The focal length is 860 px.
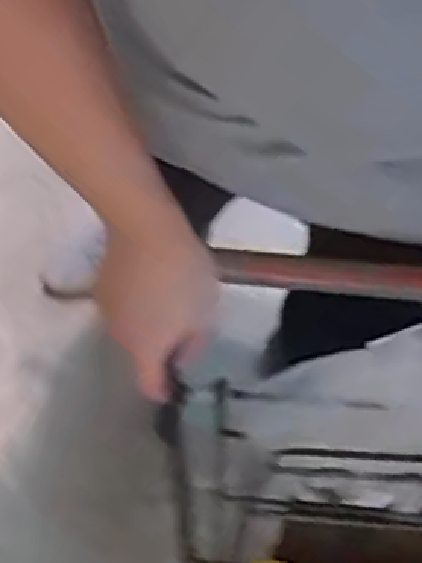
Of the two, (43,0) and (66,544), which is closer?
(43,0)

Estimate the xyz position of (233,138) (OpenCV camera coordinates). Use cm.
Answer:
(1.4, -9.0, 54.4)

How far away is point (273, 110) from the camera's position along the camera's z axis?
48.1cm

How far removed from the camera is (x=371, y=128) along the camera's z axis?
0.452 metres

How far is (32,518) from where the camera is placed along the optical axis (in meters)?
1.439

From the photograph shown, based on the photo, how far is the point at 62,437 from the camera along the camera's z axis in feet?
4.934

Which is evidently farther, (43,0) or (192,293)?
(192,293)

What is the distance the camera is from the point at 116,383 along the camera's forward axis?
1552 millimetres

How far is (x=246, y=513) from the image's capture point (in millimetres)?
876

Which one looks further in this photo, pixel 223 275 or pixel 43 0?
pixel 223 275

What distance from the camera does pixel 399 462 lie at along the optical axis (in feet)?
2.126

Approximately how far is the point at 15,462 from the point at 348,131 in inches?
45.49

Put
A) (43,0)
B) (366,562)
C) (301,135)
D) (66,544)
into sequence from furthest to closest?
(66,544)
(366,562)
(301,135)
(43,0)

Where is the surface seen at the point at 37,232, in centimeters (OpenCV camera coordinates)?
(-32.3, -9.0, 157.8)

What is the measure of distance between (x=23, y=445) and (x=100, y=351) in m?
0.218

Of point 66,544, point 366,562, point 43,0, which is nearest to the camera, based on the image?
point 43,0

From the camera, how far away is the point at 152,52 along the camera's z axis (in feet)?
1.635

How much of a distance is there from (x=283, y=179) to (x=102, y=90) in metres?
0.142

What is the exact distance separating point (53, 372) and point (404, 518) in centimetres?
84.4

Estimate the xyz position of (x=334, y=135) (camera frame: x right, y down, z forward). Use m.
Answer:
(0.067, -0.080, 0.475)

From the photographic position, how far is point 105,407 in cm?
153.4

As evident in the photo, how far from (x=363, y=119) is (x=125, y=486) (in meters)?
1.152

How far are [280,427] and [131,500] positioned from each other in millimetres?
882
